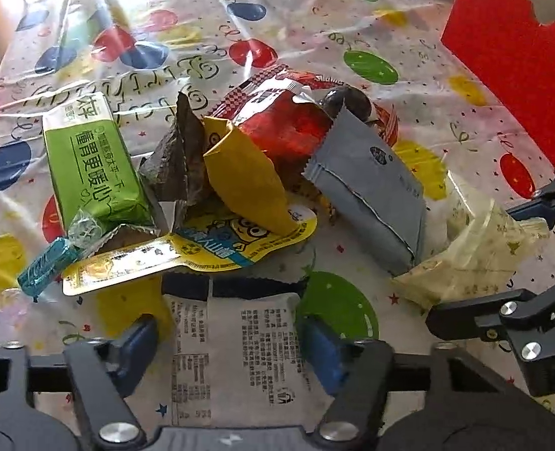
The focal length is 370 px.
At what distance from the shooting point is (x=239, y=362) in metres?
0.146

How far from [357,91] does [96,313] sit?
0.618ft

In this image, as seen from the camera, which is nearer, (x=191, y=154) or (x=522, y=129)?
(x=191, y=154)

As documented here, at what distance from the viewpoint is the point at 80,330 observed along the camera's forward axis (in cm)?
15.4

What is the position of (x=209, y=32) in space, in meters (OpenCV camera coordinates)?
(-0.057, -0.174, 0.303)

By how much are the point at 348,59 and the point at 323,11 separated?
0.102 m

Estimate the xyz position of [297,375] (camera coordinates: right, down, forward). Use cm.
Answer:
(0.9, 6.1, 14.6)

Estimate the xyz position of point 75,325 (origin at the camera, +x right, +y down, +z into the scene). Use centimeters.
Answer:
(-9.5, 4.8, 15.5)

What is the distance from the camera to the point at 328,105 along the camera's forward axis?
0.204 m

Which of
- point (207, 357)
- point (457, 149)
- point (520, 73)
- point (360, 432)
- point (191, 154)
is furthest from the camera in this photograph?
point (520, 73)

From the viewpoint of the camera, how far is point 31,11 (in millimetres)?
323

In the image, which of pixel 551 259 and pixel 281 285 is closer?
pixel 281 285

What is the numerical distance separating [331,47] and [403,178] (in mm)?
179

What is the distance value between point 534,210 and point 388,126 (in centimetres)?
10.1

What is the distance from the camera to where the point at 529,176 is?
0.261 m

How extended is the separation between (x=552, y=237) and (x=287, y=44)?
26.9 cm

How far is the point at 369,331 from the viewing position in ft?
0.575

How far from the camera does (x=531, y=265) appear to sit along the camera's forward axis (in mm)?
212

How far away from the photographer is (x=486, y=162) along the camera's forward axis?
10.17 inches

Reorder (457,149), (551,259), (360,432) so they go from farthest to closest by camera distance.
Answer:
1. (457,149)
2. (551,259)
3. (360,432)

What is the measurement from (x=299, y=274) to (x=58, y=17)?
374mm

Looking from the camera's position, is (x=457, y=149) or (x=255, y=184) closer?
(x=255, y=184)

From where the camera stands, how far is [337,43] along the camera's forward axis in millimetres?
319
